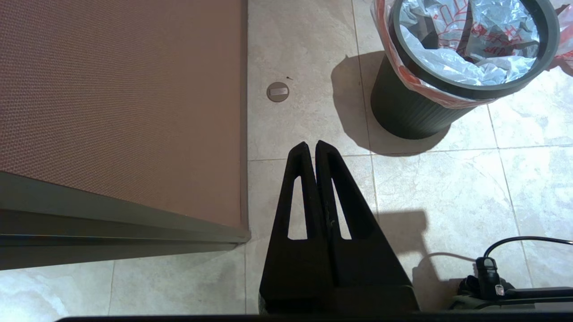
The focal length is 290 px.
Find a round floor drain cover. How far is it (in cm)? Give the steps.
Location: (277, 91)
Opposite edges: (267, 92), (288, 92)
Size in the image = 288 - 267 = 21 px
Physical size ~ 5.8 cm
Depth = focal length * physical size / size in the image = 290 * 5.8 / 21 = 80.1 cm
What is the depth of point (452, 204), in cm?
66.0
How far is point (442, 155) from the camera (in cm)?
69.1
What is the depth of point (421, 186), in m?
0.68
